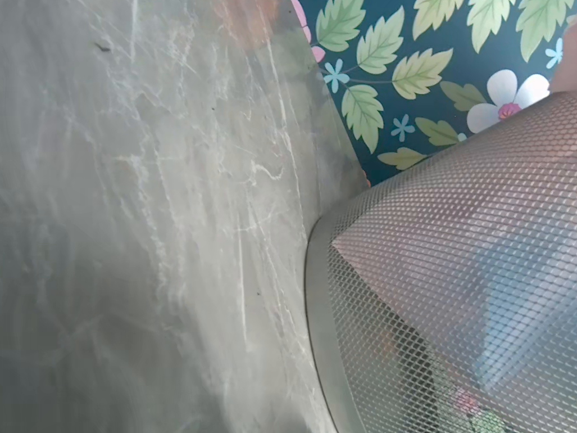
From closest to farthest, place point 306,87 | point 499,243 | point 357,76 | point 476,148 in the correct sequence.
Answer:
point 499,243
point 476,148
point 306,87
point 357,76

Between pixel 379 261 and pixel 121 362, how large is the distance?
14.8cm

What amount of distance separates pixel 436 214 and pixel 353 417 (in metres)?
0.117

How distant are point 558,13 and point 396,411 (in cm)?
42.5

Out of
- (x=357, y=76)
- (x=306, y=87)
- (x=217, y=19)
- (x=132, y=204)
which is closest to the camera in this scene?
(x=132, y=204)

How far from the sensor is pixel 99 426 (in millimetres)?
107

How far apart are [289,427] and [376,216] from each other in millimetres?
127

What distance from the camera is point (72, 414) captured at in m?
0.103

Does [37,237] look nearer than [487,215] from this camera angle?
Yes

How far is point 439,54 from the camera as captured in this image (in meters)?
0.441

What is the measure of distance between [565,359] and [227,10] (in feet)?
0.950

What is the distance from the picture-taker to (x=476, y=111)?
0.445 meters

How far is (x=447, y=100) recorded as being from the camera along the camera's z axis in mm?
452

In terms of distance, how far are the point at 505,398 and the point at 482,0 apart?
397 mm

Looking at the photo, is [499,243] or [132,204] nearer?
[132,204]

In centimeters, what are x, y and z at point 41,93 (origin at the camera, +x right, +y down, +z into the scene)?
(-7.9, -3.6, 13.6)

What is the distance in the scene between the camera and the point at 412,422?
193 mm

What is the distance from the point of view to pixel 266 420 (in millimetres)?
163

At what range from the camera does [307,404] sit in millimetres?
194

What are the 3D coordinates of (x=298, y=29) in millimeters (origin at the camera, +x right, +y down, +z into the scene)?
(13, -183, 426)

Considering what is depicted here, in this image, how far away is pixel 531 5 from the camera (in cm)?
40.1

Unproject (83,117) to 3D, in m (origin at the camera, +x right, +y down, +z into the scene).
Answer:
(-0.072, -0.032, 0.146)

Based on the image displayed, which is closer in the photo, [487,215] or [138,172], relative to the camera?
[138,172]
